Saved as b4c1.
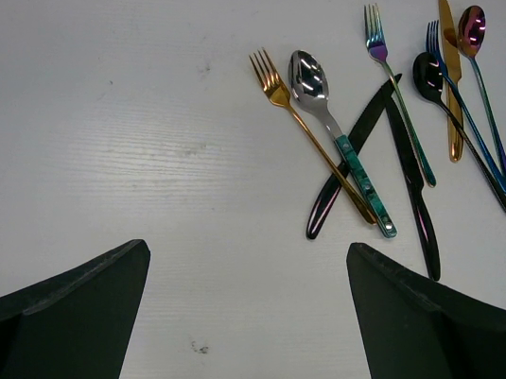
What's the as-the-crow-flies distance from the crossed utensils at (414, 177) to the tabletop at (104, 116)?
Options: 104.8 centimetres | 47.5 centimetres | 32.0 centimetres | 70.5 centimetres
32.0 centimetres
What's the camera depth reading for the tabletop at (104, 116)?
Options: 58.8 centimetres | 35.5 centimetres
35.5 centimetres
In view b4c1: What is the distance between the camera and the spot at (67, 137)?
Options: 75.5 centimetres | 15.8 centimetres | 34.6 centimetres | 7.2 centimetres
34.6 centimetres
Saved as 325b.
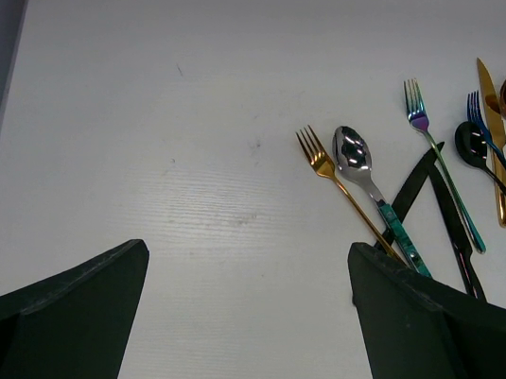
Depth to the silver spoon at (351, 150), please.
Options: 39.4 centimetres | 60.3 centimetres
39.4 centimetres
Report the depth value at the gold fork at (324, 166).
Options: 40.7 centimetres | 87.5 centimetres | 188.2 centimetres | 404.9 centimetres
40.7 centimetres
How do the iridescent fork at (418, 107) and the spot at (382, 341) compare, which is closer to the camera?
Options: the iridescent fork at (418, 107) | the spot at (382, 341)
the spot at (382, 341)
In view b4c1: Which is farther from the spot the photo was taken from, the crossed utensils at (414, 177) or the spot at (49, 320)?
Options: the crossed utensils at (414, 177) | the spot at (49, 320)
the crossed utensils at (414, 177)
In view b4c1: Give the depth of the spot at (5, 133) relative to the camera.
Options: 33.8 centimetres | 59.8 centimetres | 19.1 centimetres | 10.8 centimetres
33.8 centimetres
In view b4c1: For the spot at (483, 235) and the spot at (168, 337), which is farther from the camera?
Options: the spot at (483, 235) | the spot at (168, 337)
the spot at (483, 235)
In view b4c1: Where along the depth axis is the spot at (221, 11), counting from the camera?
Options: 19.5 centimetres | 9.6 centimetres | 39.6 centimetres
39.6 centimetres
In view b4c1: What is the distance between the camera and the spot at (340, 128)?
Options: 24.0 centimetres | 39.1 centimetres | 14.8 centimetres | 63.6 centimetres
39.1 centimetres
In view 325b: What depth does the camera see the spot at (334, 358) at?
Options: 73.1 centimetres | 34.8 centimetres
34.8 centimetres
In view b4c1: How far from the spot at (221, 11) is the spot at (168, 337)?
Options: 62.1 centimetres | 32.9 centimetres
32.9 centimetres
